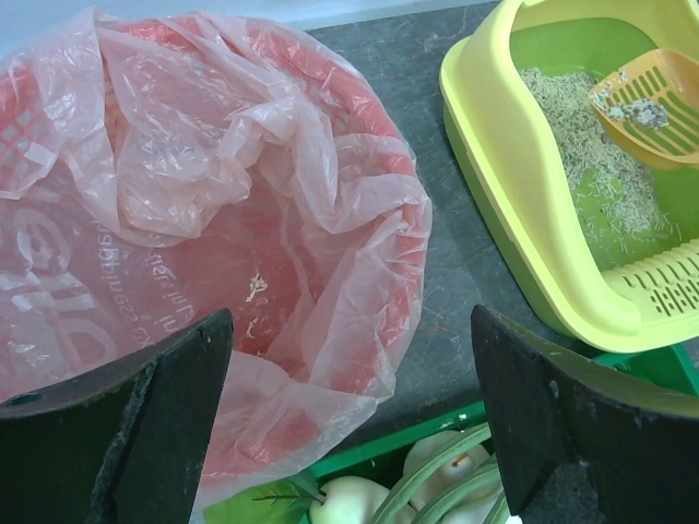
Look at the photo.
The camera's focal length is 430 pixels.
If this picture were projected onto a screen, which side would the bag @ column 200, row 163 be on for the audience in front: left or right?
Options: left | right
left
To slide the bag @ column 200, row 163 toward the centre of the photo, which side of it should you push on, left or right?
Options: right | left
left
